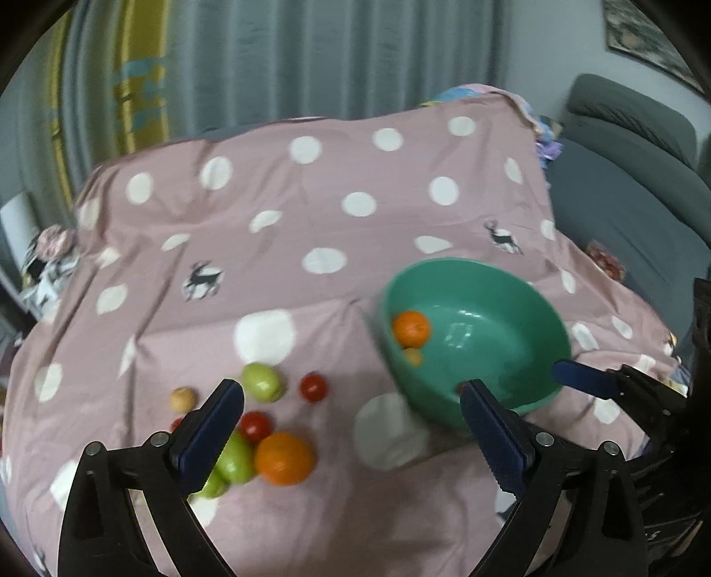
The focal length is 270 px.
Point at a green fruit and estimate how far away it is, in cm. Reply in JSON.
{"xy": [262, 382], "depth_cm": 23.8}
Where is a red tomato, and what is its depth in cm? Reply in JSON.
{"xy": [313, 387], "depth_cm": 24.6}
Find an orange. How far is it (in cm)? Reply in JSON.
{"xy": [411, 329], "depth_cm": 28.5}
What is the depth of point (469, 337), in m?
0.32
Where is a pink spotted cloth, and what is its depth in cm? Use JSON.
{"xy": [311, 200], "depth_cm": 54.2}
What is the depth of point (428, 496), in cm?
15.8
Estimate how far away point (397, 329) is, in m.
0.29
